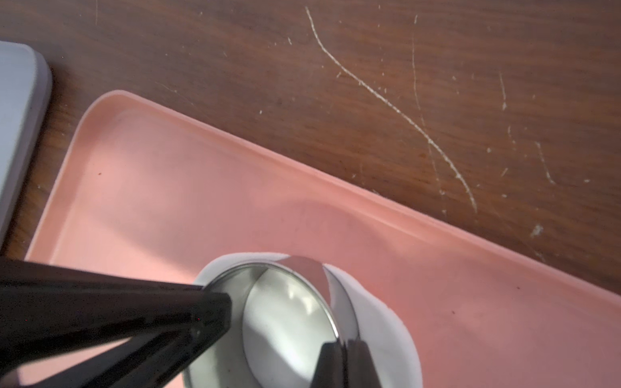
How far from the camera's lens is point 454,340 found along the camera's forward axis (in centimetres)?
10.6

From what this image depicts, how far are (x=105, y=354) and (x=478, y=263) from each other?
145 millimetres

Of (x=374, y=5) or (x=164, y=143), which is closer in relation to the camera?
(x=374, y=5)

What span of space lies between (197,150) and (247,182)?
4.2 centimetres

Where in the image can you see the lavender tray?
(5, 98)

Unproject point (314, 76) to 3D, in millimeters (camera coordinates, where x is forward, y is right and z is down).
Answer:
(154, 3, -61)

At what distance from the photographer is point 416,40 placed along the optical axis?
0.14 m

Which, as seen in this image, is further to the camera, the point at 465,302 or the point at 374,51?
the point at 374,51

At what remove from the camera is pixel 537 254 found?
0.10 meters

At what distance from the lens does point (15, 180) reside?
0.728 ft

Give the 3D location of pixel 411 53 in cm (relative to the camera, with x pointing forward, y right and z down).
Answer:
(13.7, 5.2, -6.7)

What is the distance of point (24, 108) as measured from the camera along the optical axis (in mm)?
229

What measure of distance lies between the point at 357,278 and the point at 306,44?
126 millimetres

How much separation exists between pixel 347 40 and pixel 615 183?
136 mm

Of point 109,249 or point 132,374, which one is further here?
point 109,249

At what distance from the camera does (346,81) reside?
0.483 feet

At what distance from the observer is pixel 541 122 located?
0.366 feet

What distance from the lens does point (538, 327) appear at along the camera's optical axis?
0.10 m
